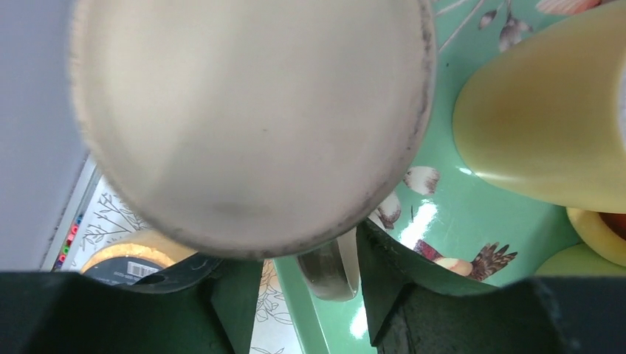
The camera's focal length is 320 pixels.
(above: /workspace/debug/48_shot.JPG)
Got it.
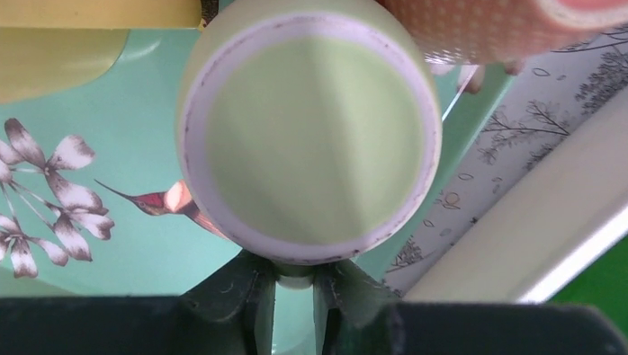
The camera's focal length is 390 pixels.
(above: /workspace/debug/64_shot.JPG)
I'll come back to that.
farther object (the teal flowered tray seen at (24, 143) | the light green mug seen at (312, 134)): The teal flowered tray.
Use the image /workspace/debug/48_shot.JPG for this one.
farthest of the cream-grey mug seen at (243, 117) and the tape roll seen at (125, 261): The tape roll.
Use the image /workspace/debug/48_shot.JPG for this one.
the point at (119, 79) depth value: 0.064 metres.
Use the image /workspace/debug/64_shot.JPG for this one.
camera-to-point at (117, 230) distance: 0.211 metres.
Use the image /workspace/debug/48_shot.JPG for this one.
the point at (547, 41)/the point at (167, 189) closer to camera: The point at (167, 189).
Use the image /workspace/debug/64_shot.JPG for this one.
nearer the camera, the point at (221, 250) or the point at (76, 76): The point at (76, 76).
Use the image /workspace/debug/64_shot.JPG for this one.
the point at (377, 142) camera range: 0.082 metres.
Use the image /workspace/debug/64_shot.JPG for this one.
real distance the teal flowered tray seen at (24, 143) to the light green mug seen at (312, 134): 0.183 metres.
